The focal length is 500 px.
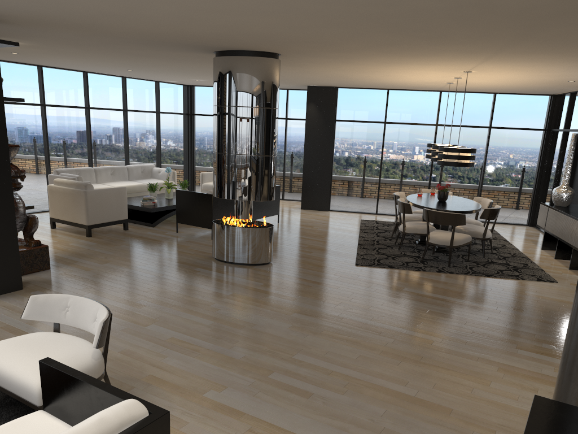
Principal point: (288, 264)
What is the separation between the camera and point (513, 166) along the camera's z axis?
1071 cm

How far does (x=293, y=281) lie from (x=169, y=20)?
319 cm

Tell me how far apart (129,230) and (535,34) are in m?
6.65

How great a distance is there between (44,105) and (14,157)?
1.16 m

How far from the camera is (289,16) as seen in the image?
4.06 m

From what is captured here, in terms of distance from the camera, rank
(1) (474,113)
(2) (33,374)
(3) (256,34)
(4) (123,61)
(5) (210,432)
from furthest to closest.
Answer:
(1) (474,113)
(4) (123,61)
(3) (256,34)
(5) (210,432)
(2) (33,374)

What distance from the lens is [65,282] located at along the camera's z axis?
5.81 meters

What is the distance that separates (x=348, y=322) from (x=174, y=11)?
10.5 feet

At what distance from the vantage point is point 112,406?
1.95 meters

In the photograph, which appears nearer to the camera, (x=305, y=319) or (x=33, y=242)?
(x=305, y=319)

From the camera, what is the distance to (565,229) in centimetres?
768

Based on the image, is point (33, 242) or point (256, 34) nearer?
point (256, 34)

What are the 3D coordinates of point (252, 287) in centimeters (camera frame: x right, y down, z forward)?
(-43, 27, 593)

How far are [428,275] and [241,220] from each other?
2.65 metres

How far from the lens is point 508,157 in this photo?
1068 centimetres

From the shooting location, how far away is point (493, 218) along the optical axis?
7763mm

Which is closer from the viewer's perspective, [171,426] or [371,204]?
[171,426]

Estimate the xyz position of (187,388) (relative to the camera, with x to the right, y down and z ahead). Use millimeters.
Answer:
(-739, 902, 3636)

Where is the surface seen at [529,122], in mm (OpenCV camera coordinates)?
(5033, -2982, 10442)

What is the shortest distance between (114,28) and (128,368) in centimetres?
343

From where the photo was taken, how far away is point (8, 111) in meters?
8.99

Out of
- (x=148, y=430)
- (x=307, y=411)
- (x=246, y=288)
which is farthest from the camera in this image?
(x=246, y=288)

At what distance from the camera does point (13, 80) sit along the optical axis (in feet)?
29.4
